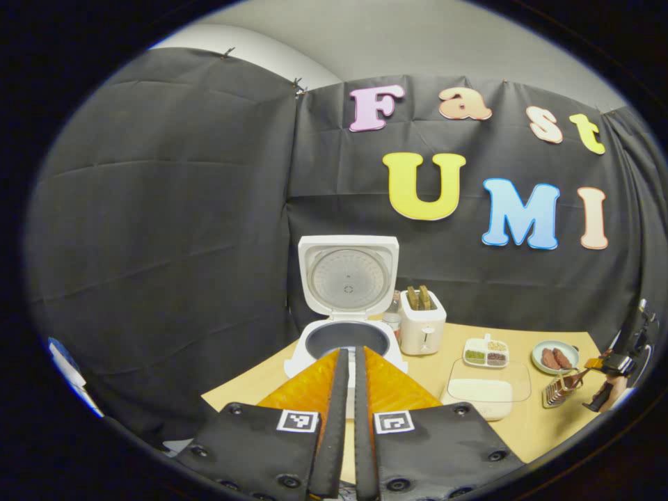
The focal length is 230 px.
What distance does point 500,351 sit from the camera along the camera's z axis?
20.48 inches

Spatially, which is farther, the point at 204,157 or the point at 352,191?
the point at 352,191

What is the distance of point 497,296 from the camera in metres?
0.760

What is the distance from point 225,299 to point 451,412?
1.000m

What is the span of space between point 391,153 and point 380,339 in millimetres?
859

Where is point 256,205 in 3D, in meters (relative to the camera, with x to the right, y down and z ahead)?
(-0.373, -0.242, 1.000)

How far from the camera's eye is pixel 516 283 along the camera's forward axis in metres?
0.708

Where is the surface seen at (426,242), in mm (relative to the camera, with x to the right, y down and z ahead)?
(392, -40, 884)

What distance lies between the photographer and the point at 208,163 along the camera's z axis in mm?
753

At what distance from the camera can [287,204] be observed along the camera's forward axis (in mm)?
1163

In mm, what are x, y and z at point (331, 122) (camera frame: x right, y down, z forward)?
(-31, -790, 1030)

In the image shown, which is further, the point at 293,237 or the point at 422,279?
the point at 293,237

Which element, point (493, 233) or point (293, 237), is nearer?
point (493, 233)

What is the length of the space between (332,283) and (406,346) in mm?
345

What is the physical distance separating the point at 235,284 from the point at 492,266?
3.693 feet

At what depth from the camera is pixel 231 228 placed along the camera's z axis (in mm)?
900

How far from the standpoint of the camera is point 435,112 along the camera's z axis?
75.3cm

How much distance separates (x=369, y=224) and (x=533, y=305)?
0.890m

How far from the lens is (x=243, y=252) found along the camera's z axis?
3.147 ft

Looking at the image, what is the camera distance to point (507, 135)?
1.956 ft

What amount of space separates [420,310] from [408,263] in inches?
11.95
